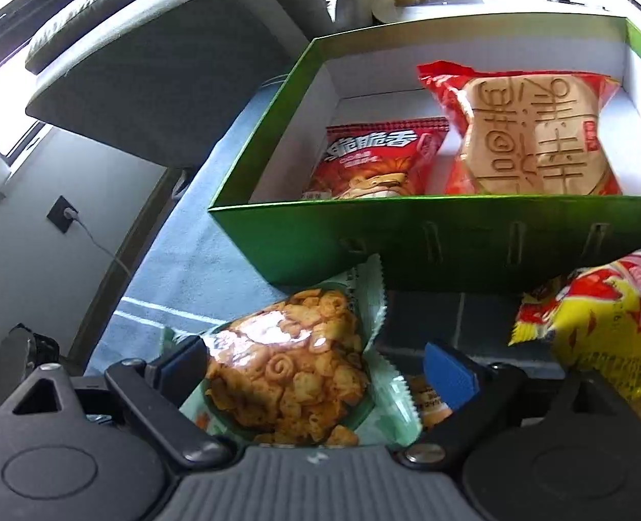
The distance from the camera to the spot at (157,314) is 10in.
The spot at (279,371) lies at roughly 5in from the camera.
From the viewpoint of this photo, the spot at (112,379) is 3in away.
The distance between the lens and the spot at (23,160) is 30in.
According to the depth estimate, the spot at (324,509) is 2in from the camera.
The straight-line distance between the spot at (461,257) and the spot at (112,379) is 5in.
